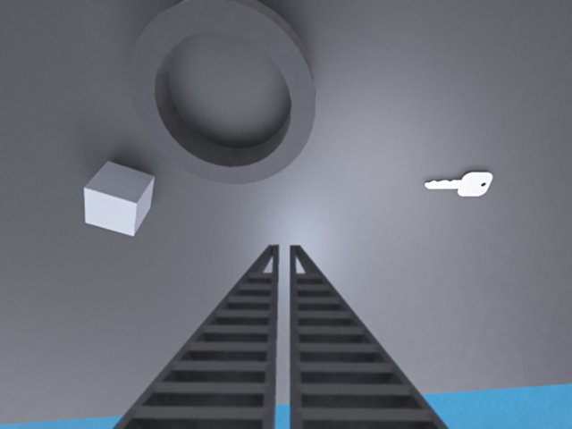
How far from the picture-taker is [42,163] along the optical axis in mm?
235

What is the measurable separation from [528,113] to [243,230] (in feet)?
0.703

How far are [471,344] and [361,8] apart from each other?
382 millimetres

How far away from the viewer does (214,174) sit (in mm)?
205

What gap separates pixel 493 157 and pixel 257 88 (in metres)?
0.165

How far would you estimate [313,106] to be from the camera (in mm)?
173

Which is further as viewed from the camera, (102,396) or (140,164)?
(102,396)

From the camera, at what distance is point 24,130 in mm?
218

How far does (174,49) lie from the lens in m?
0.177

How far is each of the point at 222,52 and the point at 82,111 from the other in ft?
0.341

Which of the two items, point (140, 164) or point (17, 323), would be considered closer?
point (140, 164)

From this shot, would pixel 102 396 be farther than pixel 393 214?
Yes

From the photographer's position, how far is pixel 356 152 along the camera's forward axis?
0.217m

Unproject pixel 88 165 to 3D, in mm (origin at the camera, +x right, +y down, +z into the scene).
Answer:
(-146, -36, 234)

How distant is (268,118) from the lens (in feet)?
0.669

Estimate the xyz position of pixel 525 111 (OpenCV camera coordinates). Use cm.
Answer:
(14.7, -6.3, 19.4)

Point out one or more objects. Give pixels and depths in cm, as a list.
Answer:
- cube (118, 198): 21.0 cm
- key (466, 183): 22.6 cm

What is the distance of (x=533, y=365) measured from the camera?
40.2 cm
